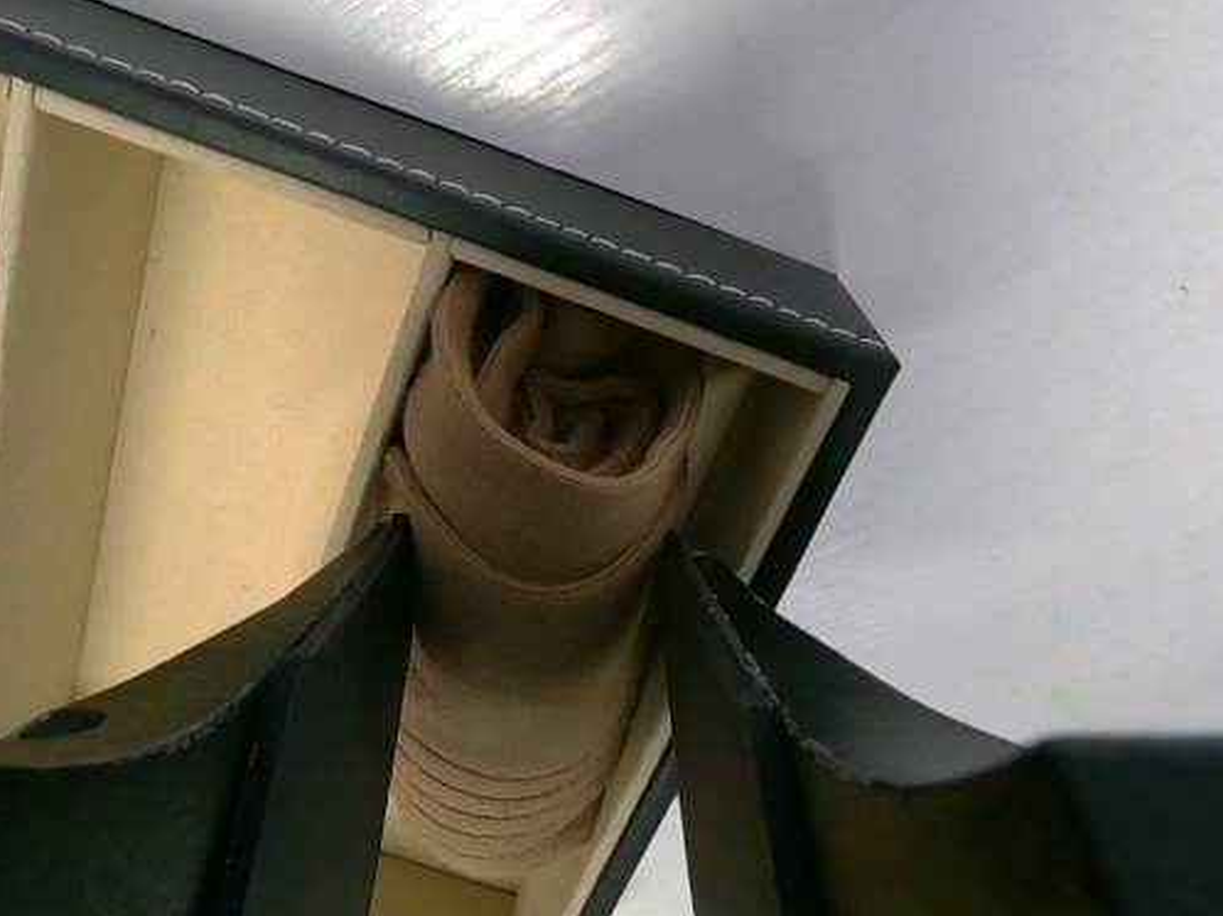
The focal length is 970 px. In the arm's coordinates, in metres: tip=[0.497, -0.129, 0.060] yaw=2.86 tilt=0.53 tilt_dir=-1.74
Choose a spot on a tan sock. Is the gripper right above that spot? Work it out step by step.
Tan sock: at (539, 475)
Where the gripper would land: (537, 547)
Error right in the picture ≈ 0.003 m
Error up in the picture ≈ 0.020 m
Picture right, in the arm's axes = (cos(yaw), sin(yaw)) = (cos(2.86), sin(2.86)) = (-0.961, 0.278)
Picture up, in the arm's axes = (-sin(yaw), cos(yaw)) = (-0.278, -0.961)
Move = error right · picture right + error up · picture up = 0.003 · (-0.961, 0.278) + 0.020 · (-0.278, -0.961) = (-0.008, -0.018) m
Target = tip + move = (0.497, -0.129) + (-0.008, -0.018) = (0.489, -0.147) m
Length of the move = √((-0.008)² + (-0.018)²) = 0.01970 m
Lined up (within 0.02 m)? 0.01970 < 0.02, so yes
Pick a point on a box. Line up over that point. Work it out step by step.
Box: at (227, 236)
Where the gripper would land: (537, 547)
Error right in the picture ≈ -0.061 m
Error up in the picture ≈ 0.041 m
Picture right, in the arm's axes = (cos(yaw), sin(yaw)) = (cos(2.86), sin(2.86)) = (-0.961, 0.278)
Picture up, in the arm's axes = (-sin(yaw), cos(yaw)) = (-0.278, -0.961)
Move = error right · picture right + error up · picture up = -0.061 · (-0.961, 0.278) + 0.041 · (-0.278, -0.961) = (0.047, -0.056) m
Target = tip + move = (0.497, -0.129) + (0.047, -0.056) = (0.544, -0.185) m
Length of the move = √(0.047² + (-0.056)²) = 0.073 m
Lined up already (within 0.02 m)? 0.073 ≥ 0.02, so no
